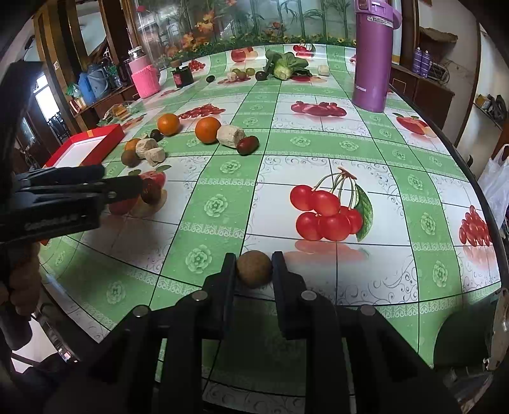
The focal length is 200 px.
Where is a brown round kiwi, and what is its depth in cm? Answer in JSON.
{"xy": [254, 269], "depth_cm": 10.9}
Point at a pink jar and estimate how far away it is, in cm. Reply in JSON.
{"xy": [145, 78], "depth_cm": 43.5}
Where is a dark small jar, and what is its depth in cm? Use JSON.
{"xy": [183, 75], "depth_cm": 44.1}
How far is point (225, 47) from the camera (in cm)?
99.8
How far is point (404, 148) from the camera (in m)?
0.19
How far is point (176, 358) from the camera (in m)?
0.04
